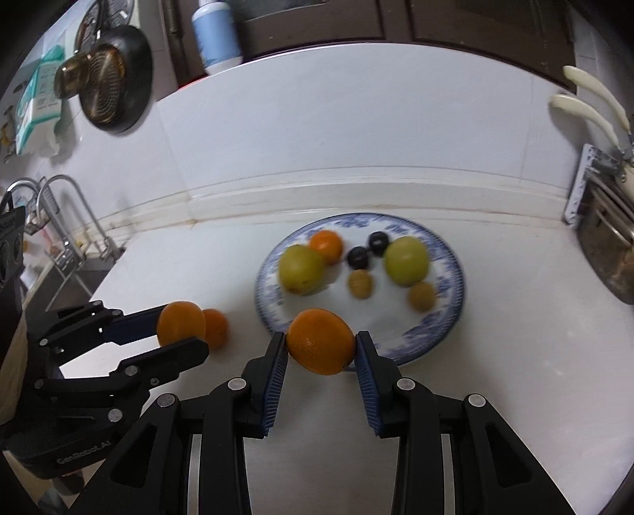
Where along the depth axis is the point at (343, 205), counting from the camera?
~0.357 m
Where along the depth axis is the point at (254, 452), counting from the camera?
~0.143 m
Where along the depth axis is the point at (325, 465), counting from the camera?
~0.132 m
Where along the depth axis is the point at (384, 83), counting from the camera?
~0.232 m
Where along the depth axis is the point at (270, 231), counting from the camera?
~0.346 m
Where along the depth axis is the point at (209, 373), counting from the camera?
~0.197 m
